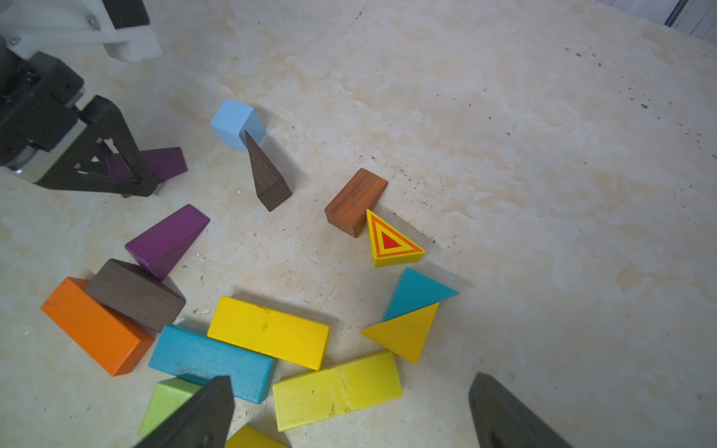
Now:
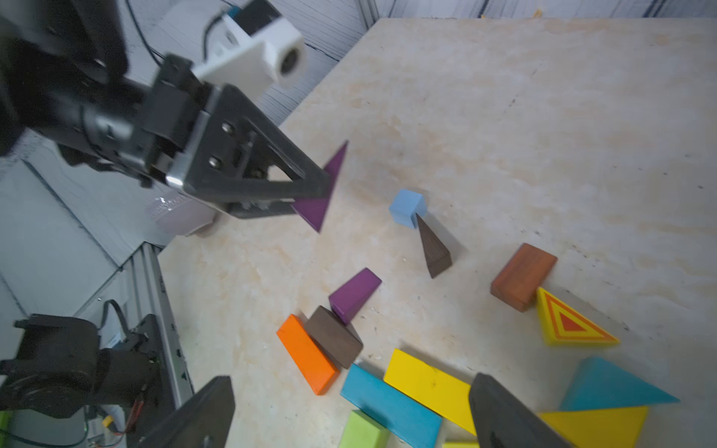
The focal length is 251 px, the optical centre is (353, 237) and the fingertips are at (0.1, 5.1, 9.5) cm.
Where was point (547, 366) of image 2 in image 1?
[373, 284]
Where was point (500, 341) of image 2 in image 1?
[335, 269]
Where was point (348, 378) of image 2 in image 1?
[160, 344]
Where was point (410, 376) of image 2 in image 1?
[238, 323]
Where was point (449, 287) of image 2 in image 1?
[288, 220]
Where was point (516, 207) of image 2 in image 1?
[356, 131]
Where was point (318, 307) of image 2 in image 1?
[108, 261]
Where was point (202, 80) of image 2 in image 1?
out of view
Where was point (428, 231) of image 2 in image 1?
[260, 154]
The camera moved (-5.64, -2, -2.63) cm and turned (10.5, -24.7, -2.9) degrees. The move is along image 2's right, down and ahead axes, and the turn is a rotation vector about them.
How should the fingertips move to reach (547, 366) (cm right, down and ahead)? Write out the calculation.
In image 1: (373, 284)
Lens distortion: small
Corrected for the turn = (373, 284) rotated by (-10.5, 24.7, 2.9) degrees = (495, 350)
Shift in x = 495 − 547 = -52 px
Pixels from centre = 495 − 353 = 142 px
Depth = (focal length × move right − pixels from centre × move ahead) / shift = (251 × (-5.64) − 142 × (-2.63)) / (-52) = (-1415.64 − (-373.46)) / (-52) = -1042.18 / (-52) = 20.0 cm
Right of the camera ≈ 15.4 cm
Down from the camera ≈ 9.5 cm
From the fingertips = (right, down, depth) − fingertips = (15.4, 9.5, 20.0) − (0.1, 5.1, 9.5) = (15.3, 4.4, 10.5) cm
Between the fingers? no
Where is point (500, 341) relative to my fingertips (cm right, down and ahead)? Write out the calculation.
In image 1: (335, 269)
Lens distortion: small
Corrected for the turn = (335, 269) rotated by (-10.5, 24.7, 2.9) degrees = (446, 324)
Shift in x = 446 − 500 = -54 px
Pixels from centre = 446 − 353 = 93 px
Depth = (focal length × move right − pixels from centre × move ahead) / shift = (251 × (-5.64) − 93 × (-2.63)) / (-54) = (-1415.64 − (-244.59)) / (-54) = -1171.05 / (-54) = 21.7 cm
Right of the camera ≈ 12.7 cm
Down from the camera ≈ 8.3 cm
From the fingertips = (right, down, depth) − fingertips = (12.7, 8.3, 21.7) − (0.1, 5.1, 9.5) = (12.6, 3.2, 12.2) cm
Between the fingers? no
